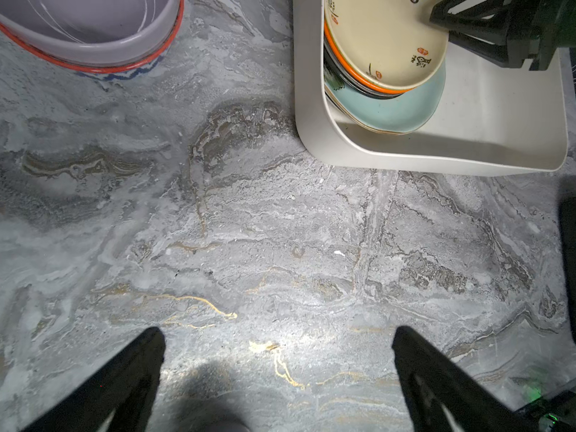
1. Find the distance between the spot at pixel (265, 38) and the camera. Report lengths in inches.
Approximately 10.0 in
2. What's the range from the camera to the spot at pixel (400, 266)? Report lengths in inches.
Approximately 12.2 in
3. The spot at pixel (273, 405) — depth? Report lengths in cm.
Approximately 24.3 cm
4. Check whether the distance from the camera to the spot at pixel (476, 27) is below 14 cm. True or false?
False
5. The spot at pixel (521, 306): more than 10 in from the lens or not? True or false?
True
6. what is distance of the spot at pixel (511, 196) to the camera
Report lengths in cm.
Approximately 40.1 cm
